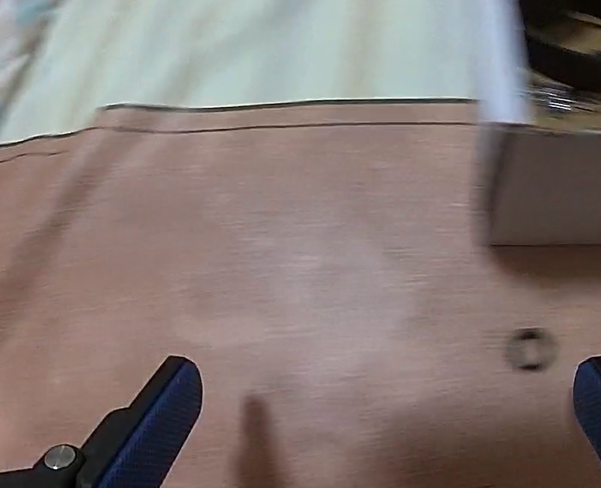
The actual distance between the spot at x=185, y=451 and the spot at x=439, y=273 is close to 11 cm.
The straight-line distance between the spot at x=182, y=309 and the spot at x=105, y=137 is 10 cm.
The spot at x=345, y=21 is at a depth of 19 cm.
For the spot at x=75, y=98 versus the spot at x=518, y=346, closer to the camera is the spot at x=518, y=346.
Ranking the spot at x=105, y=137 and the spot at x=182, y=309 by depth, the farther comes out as the spot at x=105, y=137.
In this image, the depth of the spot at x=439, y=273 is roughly 14 cm.
